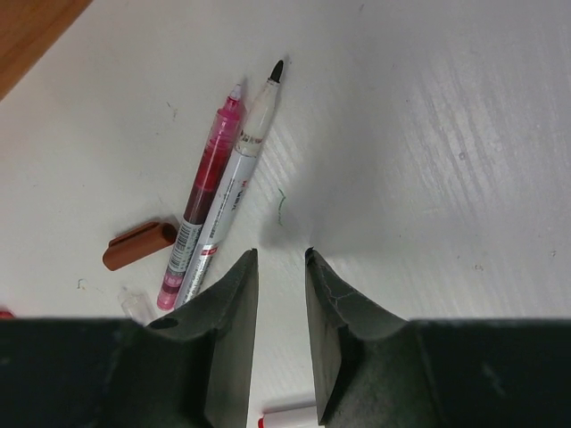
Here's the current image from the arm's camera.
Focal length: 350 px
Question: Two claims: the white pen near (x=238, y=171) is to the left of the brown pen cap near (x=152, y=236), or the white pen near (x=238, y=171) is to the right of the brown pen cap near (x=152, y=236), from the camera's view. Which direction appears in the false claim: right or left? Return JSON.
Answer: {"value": "left"}

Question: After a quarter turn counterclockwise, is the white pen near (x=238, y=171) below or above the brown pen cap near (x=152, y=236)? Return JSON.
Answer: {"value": "above"}

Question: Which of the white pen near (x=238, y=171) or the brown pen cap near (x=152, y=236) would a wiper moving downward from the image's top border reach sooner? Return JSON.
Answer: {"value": "the white pen"}

